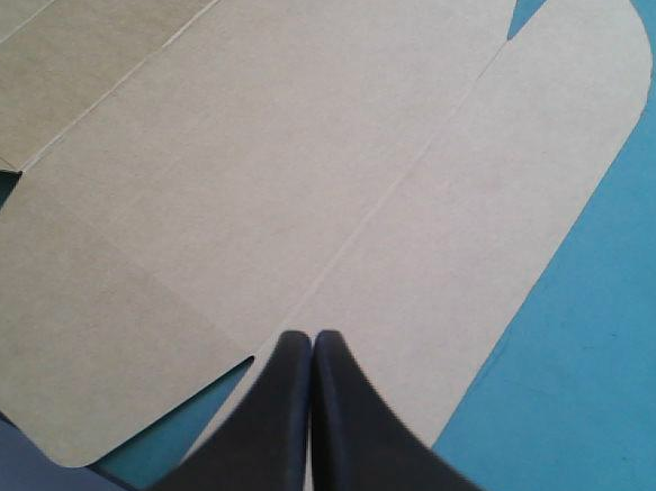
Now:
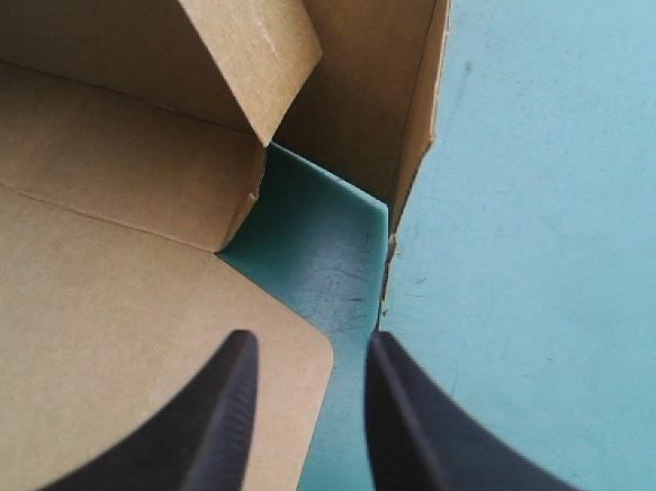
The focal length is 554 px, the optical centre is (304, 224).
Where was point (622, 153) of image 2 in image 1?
out of view
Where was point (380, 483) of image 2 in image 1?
on the gripper
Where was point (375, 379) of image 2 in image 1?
on the gripper
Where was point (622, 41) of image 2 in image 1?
out of view
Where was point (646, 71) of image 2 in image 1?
out of view
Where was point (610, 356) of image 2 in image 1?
out of view
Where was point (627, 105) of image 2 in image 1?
out of view
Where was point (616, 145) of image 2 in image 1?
out of view
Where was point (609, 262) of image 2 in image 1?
out of view
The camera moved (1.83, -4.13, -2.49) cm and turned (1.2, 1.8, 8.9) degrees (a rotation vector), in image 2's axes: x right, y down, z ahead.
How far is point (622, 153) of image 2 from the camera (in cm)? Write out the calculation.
Match in image 1: out of view, so can't triangulate
Estimated depth ≈ 40.6 cm
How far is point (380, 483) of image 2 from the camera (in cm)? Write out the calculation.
Match in image 1: it moves with the camera, so can't triangulate
Estimated depth ≈ 10.3 cm
